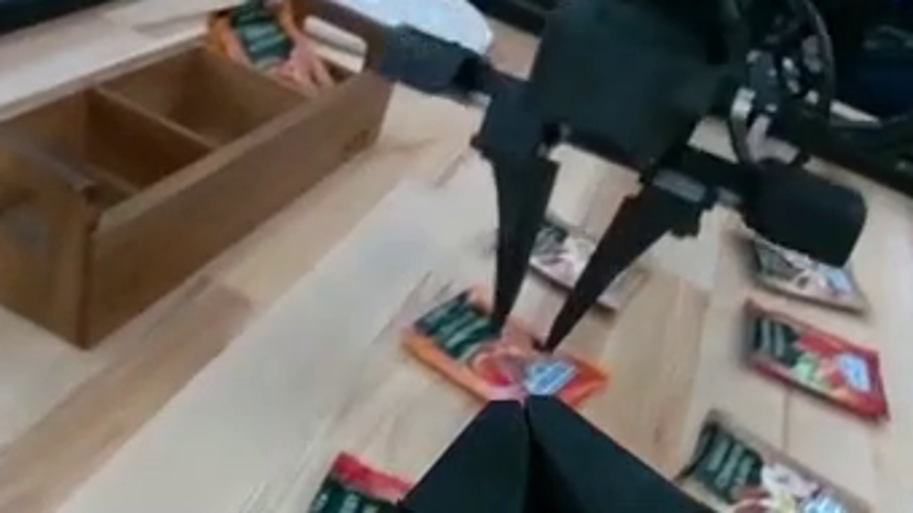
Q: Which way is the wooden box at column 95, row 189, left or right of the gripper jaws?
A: left
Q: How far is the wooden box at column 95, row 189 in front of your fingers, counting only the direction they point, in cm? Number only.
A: 17.3
